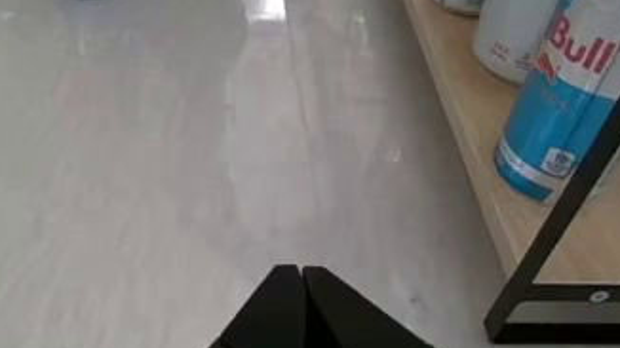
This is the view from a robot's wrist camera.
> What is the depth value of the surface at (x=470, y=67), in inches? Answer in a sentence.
Along the camera's viewing axis, the surface at (x=470, y=67) is 14.7 in out.
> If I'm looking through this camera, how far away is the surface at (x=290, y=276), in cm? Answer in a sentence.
The camera sees the surface at (x=290, y=276) at a depth of 10.0 cm.
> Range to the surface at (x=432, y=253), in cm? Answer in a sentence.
From where the picture was taken, the surface at (x=432, y=253) is about 33.2 cm away.
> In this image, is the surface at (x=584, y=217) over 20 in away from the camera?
no
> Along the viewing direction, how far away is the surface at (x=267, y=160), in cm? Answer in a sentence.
The distance from the camera to the surface at (x=267, y=160) is 36.6 cm.
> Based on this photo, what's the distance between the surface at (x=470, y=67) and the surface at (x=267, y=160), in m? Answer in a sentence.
Measured in 3D, the distance from the surface at (x=470, y=67) to the surface at (x=267, y=160) is 0.131 m.
